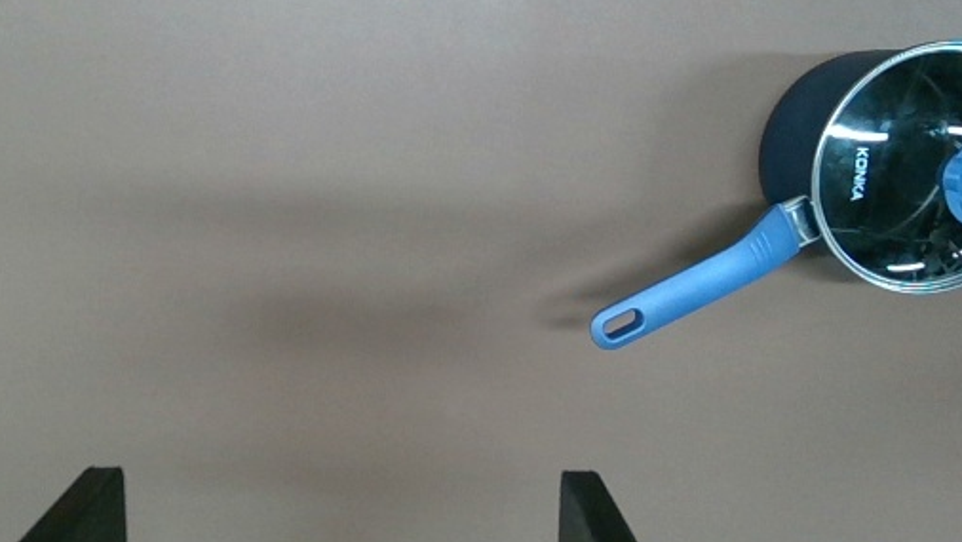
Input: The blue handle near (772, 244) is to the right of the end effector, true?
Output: yes
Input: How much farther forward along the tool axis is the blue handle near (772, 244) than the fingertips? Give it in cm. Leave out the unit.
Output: 33.8
